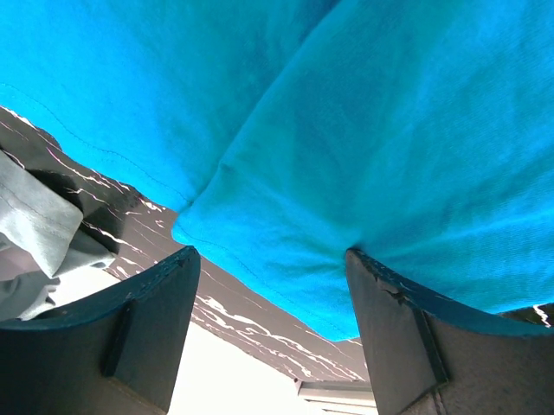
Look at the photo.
Distance of the cloth at pixel (306,130) from the lens? [cm] -> 11.0
can u tell if the cloth at pixel (306,130) is left or right of gripper -> right
